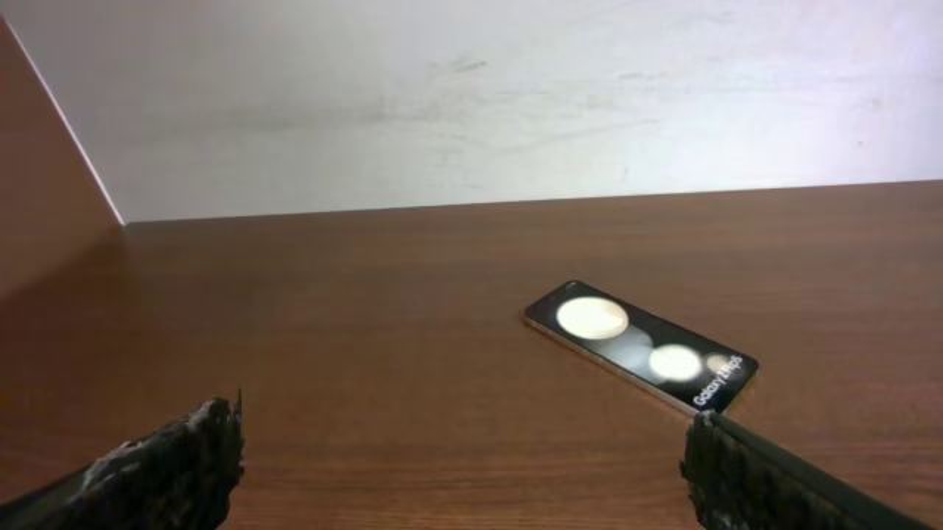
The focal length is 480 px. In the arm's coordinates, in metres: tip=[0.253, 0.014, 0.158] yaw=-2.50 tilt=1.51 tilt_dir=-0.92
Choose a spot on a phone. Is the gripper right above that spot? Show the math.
Phone: at (696, 373)
Where the gripper would land: below the picture
Offset right in the picture ≈ 0.141 m
Offset up in the picture ≈ 0.187 m
Picture right, in the arm's axes = (cos(yaw), sin(yaw)) = (cos(-2.50), sin(-2.50)) = (-0.801, -0.598)
Picture up, in the arm's axes = (-sin(yaw), cos(yaw)) = (0.598, -0.801)
Move = offset right · picture right + offset up · picture up = 0.141 · (-0.801, -0.598) + 0.187 · (0.598, -0.801) = (-0.001, -0.234) m
New position = tip + move = (0.253, 0.014) + (-0.001, -0.234) = (0.252, -0.220) m
Length of the move = √((-0.001)² + (-0.234)²) = 0.234 m
Lined up (within 0.02 m)? 0.234 ≥ 0.02, so no
